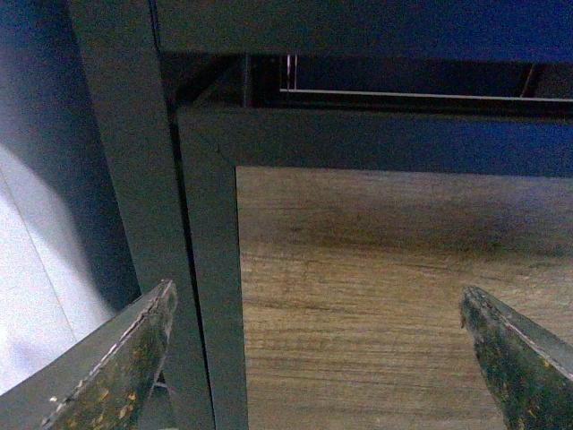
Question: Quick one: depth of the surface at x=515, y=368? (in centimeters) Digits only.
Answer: 7.9

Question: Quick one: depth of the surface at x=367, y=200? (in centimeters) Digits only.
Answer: 20.3

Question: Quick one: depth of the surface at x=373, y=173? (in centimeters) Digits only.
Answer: 19.2

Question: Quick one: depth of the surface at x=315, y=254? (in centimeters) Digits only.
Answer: 23.0

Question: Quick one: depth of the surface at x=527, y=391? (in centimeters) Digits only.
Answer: 7.6

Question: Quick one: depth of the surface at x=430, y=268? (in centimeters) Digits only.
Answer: 23.1

